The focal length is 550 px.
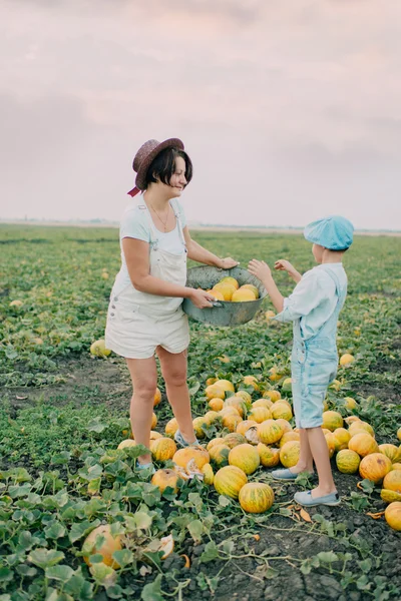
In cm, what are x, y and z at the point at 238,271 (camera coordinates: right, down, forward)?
(28, -21, 414)

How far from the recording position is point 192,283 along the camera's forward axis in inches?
167

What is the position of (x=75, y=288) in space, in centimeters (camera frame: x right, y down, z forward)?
(-264, -24, 1164)

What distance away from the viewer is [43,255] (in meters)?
20.8

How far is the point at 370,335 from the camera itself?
785cm

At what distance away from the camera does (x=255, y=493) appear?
3.26 m

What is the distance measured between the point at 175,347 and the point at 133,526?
124 centimetres

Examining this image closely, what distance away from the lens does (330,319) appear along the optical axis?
335 centimetres

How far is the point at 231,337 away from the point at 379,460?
3913 mm

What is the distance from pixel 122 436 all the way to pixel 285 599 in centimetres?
199

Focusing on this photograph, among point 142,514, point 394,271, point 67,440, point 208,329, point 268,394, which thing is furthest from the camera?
point 394,271

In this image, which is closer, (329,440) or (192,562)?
(192,562)

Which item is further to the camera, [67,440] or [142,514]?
[67,440]

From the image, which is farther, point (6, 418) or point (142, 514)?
point (6, 418)

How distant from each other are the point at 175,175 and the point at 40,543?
2203 millimetres

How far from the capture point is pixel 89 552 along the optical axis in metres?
2.71

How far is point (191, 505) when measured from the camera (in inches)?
125

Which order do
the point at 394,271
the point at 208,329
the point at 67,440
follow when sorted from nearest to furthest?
1. the point at 67,440
2. the point at 208,329
3. the point at 394,271

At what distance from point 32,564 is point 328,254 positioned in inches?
92.5

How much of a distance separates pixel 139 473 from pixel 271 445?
1079mm

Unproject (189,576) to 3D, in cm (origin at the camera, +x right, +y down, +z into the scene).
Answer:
(-5, 139, 278)

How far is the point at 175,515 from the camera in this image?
313 centimetres

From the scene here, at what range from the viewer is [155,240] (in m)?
3.49
